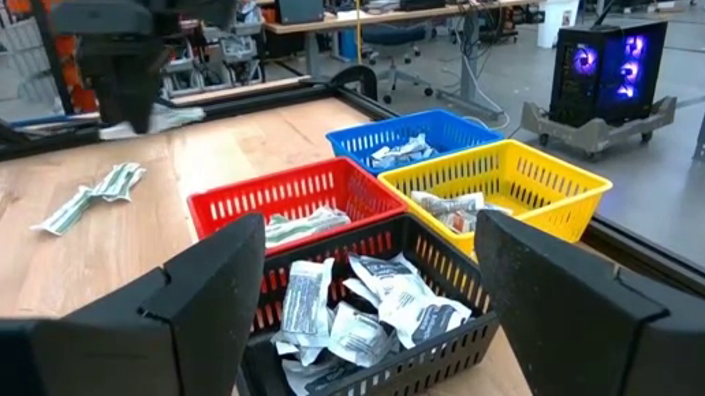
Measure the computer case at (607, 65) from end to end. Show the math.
Actual size ≈ 50.1 cm
Edge pixels: (607, 26), (607, 123)
Apparent size = 123 - 26 = 97 px
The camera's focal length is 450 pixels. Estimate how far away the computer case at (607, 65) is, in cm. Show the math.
Depth = focal length × actual size / apparent size = 450 × 50.1 / 97 = 232.4 cm
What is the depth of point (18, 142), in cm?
65.3
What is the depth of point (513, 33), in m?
4.57
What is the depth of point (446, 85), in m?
3.42
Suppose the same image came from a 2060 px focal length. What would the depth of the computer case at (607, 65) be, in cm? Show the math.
Depth = focal length × actual size / apparent size = 2060 × 50.1 / 97 = 1064.0 cm
